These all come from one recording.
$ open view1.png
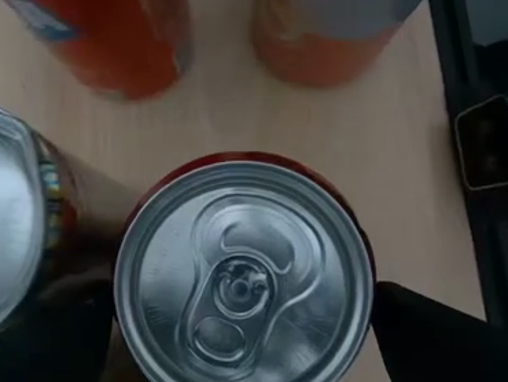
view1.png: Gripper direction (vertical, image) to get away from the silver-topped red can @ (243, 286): down.
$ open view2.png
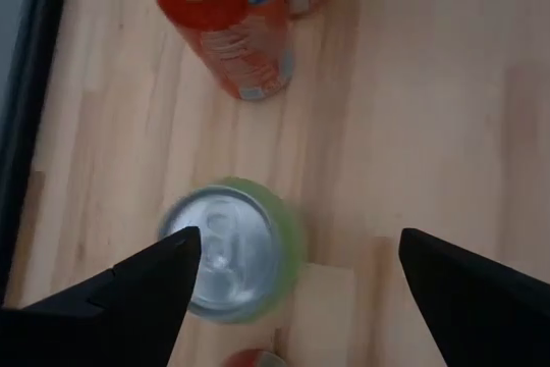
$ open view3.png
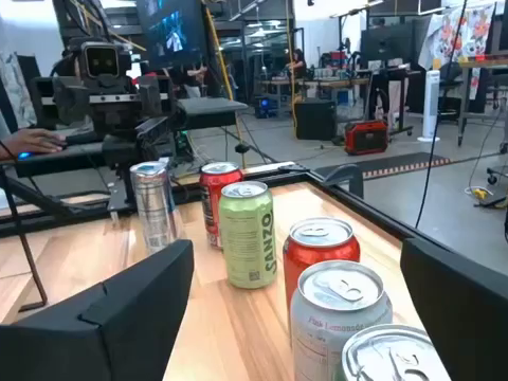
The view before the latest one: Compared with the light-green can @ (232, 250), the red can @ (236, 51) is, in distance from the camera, farther.
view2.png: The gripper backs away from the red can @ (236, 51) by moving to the right.
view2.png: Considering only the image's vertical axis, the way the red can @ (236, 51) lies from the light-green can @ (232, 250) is up.
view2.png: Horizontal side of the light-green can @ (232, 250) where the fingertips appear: right
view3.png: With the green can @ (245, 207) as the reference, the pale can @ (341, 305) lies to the right in the picture.
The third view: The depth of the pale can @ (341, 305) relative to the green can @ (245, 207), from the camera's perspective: closer.
